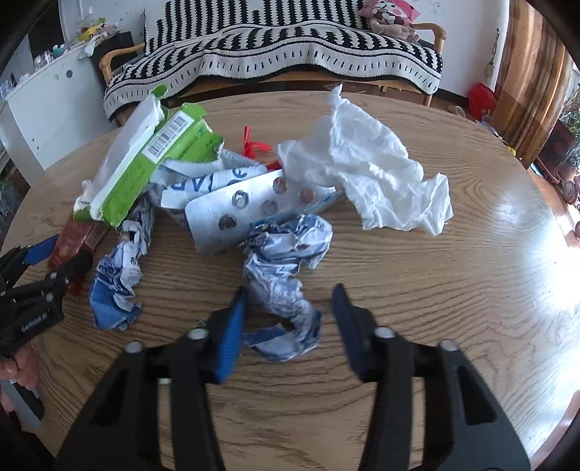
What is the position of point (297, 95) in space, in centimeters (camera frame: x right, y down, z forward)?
(0.9, -20.1, 27.0)

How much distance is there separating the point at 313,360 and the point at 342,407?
0.03m

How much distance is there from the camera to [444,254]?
13.8 centimetres

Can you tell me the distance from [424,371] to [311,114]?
26.7cm

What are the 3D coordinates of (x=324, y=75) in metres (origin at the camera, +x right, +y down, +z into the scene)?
(0.138, -0.659, 0.723)

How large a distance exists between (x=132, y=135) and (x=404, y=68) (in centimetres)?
101.8

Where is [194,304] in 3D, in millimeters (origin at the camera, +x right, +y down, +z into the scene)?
(-62, 43, 128)

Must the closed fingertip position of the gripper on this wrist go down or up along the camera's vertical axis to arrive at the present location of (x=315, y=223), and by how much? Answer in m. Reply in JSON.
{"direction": "up", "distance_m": 0.044}

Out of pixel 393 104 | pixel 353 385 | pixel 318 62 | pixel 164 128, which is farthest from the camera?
pixel 318 62

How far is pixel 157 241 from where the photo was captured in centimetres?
15.4

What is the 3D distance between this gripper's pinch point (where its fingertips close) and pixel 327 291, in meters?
0.02

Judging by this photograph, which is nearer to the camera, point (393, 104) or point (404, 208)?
point (404, 208)

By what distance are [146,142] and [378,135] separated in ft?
0.50

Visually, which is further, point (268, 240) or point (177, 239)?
point (177, 239)

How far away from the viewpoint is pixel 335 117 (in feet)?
0.39

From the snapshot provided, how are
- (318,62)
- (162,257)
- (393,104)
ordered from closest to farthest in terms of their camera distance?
(162,257) → (393,104) → (318,62)

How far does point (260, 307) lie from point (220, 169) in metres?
0.09

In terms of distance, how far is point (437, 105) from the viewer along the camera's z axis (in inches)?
48.16

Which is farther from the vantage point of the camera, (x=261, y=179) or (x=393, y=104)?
(x=393, y=104)

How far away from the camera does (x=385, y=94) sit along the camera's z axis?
125.0 centimetres

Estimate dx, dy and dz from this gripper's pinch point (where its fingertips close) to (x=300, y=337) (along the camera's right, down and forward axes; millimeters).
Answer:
(4, 14, -26)

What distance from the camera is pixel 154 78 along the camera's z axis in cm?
63.7

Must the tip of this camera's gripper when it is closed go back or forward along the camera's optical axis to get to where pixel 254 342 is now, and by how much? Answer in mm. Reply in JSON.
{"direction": "back", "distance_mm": 26}

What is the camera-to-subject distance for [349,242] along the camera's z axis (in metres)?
0.15

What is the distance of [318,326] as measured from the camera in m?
0.11

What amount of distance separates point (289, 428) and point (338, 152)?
0.16 m

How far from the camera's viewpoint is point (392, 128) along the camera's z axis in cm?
22.4
